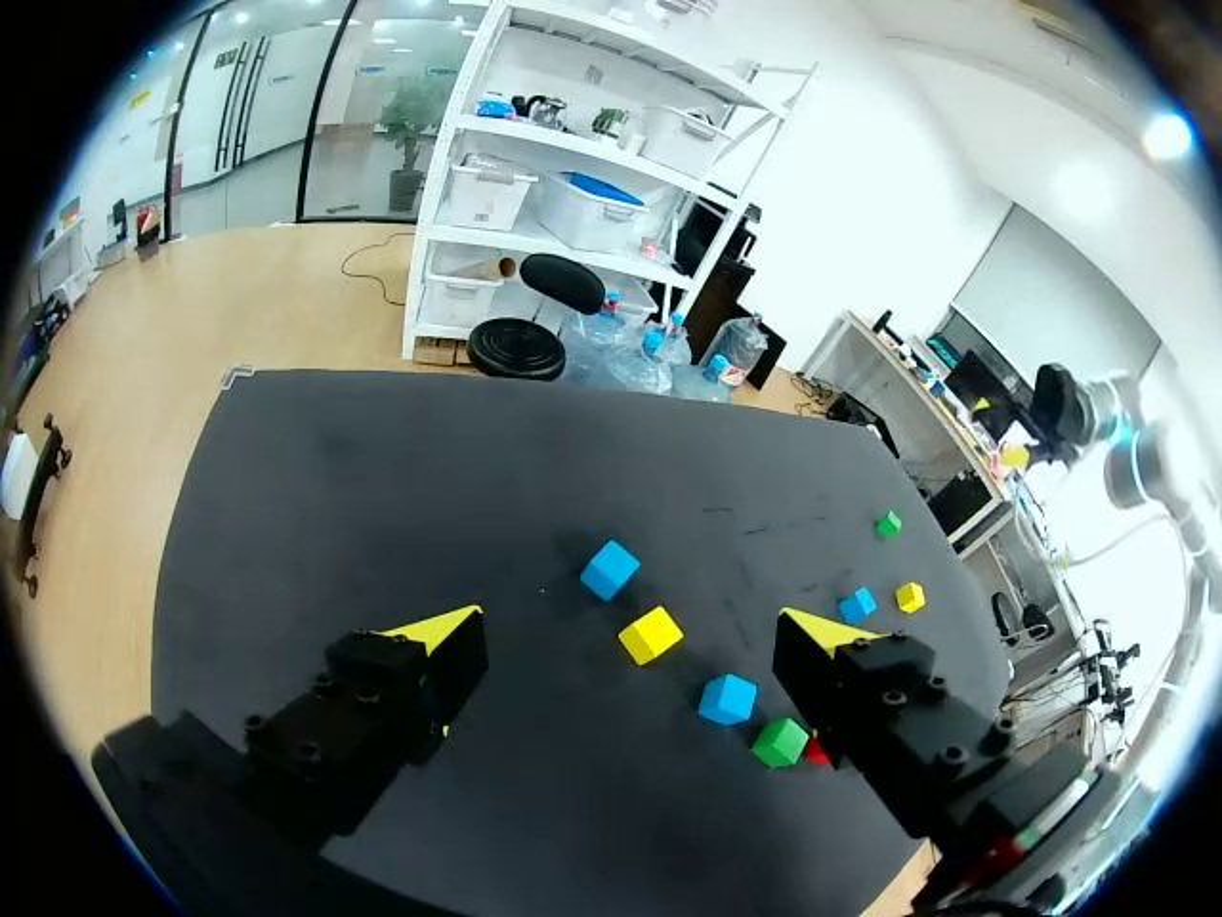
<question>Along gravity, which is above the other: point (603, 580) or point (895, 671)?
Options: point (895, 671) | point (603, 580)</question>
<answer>point (895, 671)</answer>
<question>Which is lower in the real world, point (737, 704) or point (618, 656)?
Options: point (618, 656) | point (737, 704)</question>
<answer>point (618, 656)</answer>
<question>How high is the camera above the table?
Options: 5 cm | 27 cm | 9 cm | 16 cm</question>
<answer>27 cm</answer>
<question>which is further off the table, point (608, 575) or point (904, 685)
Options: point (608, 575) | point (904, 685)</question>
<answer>point (904, 685)</answer>
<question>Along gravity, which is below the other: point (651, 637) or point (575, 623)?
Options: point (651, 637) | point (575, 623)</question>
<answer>point (575, 623)</answer>
